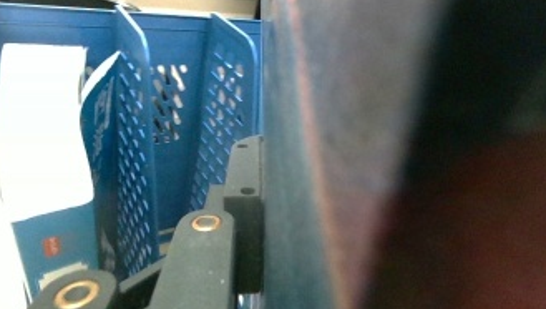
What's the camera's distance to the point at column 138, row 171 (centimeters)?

27.5

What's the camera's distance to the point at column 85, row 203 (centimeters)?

14.1

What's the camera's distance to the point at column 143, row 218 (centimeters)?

28.2

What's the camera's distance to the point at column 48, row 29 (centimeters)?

25.0

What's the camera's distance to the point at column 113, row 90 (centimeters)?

28.0

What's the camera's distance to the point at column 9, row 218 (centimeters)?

12.7

